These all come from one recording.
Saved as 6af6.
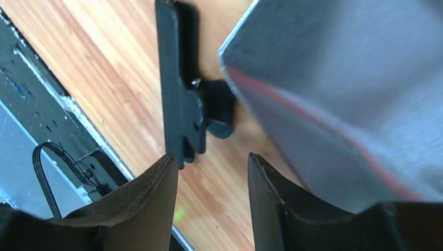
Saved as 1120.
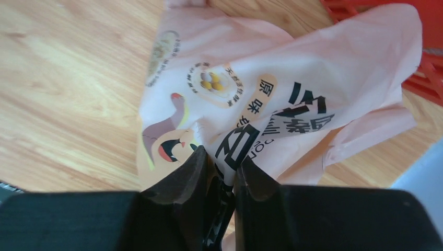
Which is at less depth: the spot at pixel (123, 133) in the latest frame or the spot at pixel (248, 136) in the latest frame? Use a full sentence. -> Between the spot at pixel (123, 133) in the latest frame and the spot at pixel (248, 136) in the latest frame, the one closer to the camera is the spot at pixel (248, 136) in the latest frame.
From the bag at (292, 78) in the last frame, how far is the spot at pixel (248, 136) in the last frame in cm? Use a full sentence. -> From the bag at (292, 78) in the last frame to the spot at pixel (248, 136) in the last frame it is 4.2 cm.
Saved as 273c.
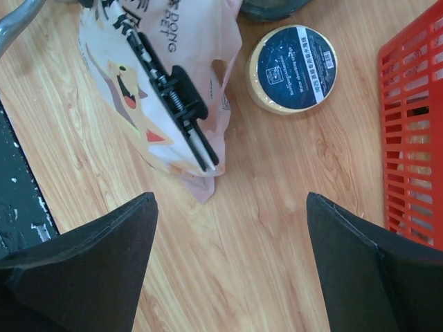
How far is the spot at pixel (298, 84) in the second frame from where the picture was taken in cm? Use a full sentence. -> The distance from the camera to the spot at pixel (298, 84) in the second frame comes out to 12.5 cm.
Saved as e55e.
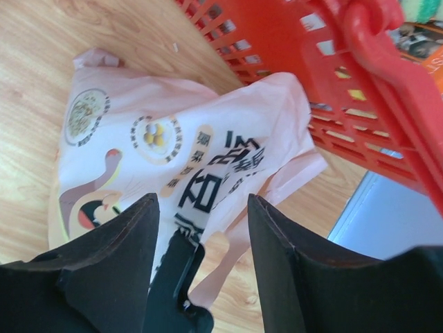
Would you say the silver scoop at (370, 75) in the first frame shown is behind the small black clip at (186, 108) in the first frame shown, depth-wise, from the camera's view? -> no
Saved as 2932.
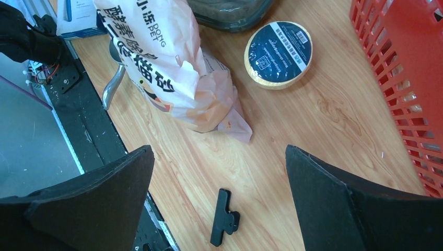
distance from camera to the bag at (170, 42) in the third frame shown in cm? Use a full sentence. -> The distance between the lens and the bag at (170, 42) in the third frame shown is 20.8 cm.
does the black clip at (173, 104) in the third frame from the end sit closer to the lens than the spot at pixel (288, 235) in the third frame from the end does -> yes
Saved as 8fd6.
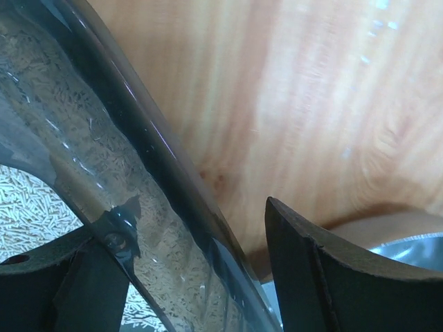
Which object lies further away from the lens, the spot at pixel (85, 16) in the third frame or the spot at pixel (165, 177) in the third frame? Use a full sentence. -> Between the spot at pixel (85, 16) in the third frame and the spot at pixel (165, 177) in the third frame, the more distant from the lens is the spot at pixel (165, 177) in the third frame.
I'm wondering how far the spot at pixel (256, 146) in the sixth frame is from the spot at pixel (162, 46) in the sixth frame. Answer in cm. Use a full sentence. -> Going straight from the spot at pixel (162, 46) in the sixth frame to the spot at pixel (256, 146) in the sixth frame covers 7.3 cm.
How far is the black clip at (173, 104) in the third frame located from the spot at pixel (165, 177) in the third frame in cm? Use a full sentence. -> The black clip at (173, 104) in the third frame and the spot at pixel (165, 177) in the third frame are 21.0 cm apart.
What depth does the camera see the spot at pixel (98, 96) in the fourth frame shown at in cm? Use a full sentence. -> The distance from the camera to the spot at pixel (98, 96) in the fourth frame shown is 22.9 cm.
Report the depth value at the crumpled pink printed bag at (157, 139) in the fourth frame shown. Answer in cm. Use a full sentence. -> The depth of the crumpled pink printed bag at (157, 139) in the fourth frame shown is 19.5 cm.
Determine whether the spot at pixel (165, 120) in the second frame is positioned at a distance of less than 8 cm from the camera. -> no
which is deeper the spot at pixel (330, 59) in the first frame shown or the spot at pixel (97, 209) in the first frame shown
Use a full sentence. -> Of the spot at pixel (330, 59) in the first frame shown and the spot at pixel (97, 209) in the first frame shown, the one farther from the camera is the spot at pixel (330, 59) in the first frame shown.
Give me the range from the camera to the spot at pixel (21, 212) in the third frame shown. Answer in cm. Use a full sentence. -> The spot at pixel (21, 212) in the third frame shown is at a depth of 38.0 cm.
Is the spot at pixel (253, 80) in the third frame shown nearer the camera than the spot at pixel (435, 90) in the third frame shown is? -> no
